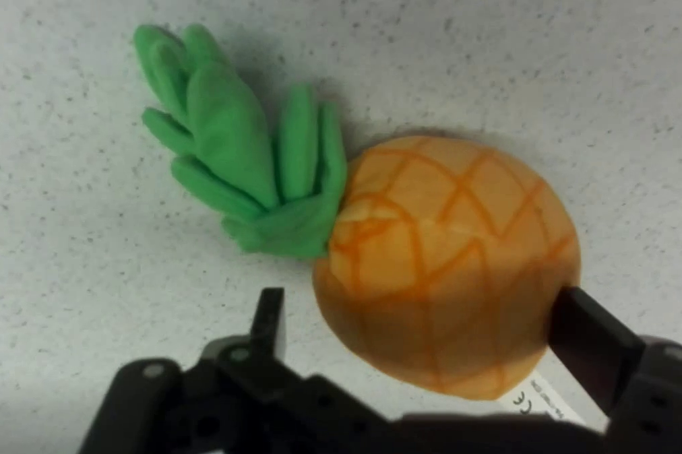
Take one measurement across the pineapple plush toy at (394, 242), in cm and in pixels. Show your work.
Actual size ≈ 12.8 cm
Edges: (168, 148), (550, 307)
Size in pixels = √((550 - 168)² + (307 - 148)²) = 414 px
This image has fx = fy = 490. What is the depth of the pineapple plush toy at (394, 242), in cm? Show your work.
Distance from the camera = focal length · actual size / size in pixels = 490 · 12.8 / 414 = 15.1 cm
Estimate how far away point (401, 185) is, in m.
0.15
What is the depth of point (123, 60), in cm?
15.6
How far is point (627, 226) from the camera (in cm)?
22.9
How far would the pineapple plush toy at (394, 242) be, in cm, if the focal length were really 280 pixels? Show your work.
Distance from the camera = focal length · actual size / size in pixels = 280 · 12.8 / 414 = 8.7 cm
